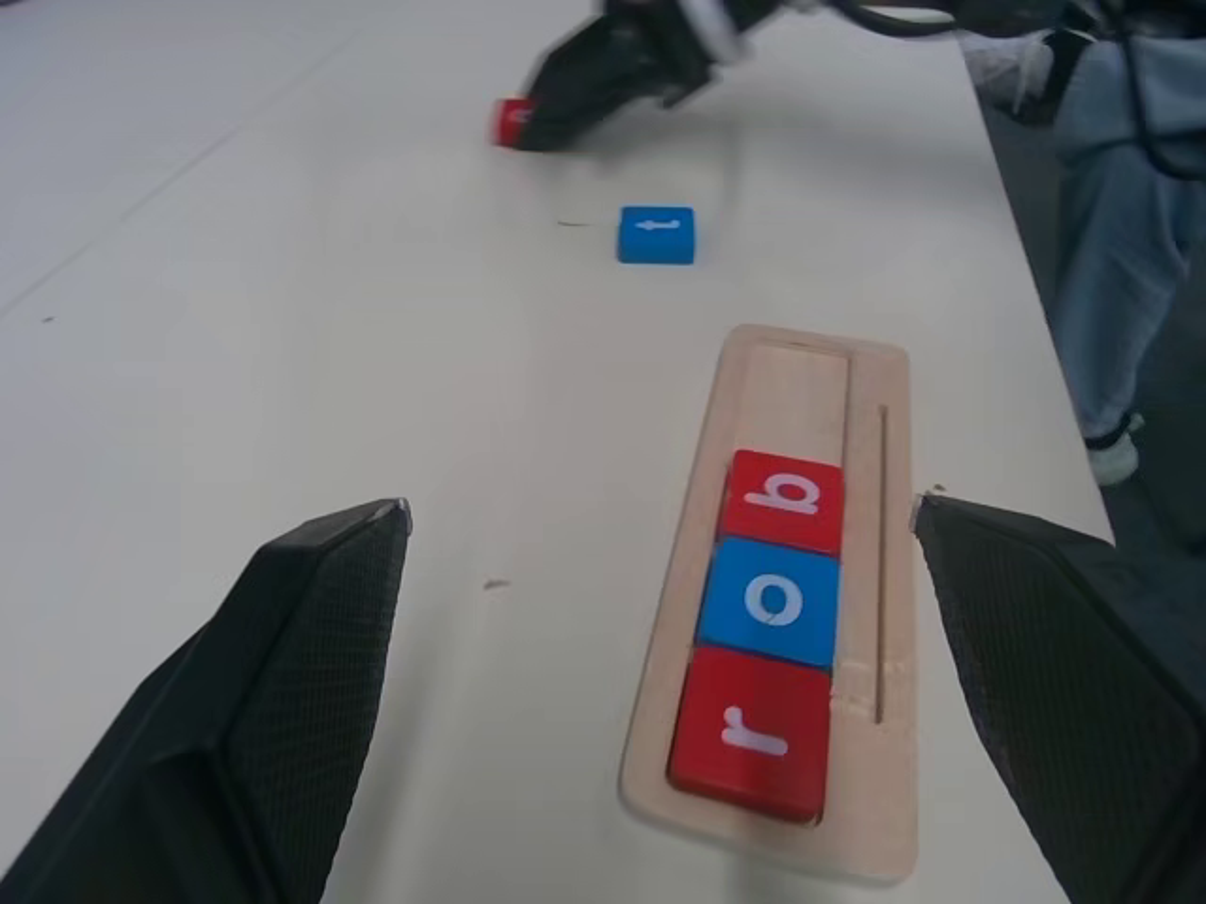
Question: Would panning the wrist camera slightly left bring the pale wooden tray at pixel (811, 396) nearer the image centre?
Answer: no

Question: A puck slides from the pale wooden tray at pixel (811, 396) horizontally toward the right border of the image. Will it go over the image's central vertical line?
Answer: no

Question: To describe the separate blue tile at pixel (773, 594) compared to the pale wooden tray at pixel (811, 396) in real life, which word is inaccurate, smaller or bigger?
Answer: bigger

